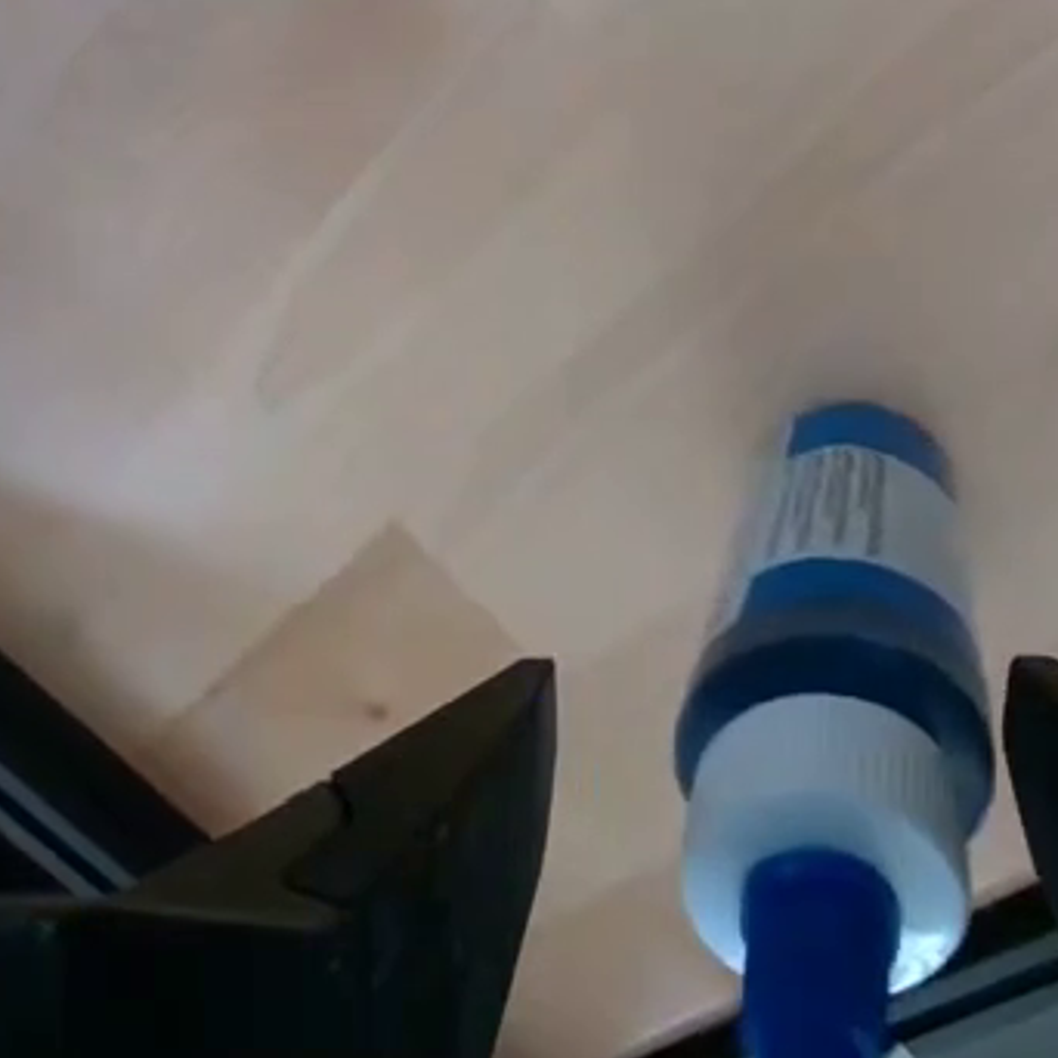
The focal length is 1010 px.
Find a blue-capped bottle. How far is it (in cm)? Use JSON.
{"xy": [830, 728], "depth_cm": 9.6}
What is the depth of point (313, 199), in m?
0.179
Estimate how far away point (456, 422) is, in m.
0.194
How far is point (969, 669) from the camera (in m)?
0.112
